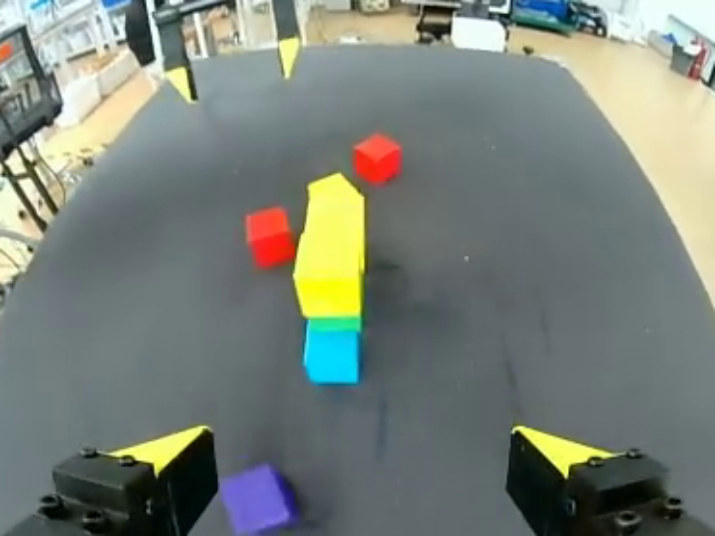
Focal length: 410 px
For a two-finger grasp, how wide is the blue cube at (332,351)? Don't use digits. Thirty-one millimetres.
Would you say the blue cube at (332,351) or the red cube at (268,232) is farther from the camera? The red cube.
Estimate the distance that separates the red cube at (268,232) and the purple cube at (259,498). Don't use digits. One hundred eighty-four millimetres.
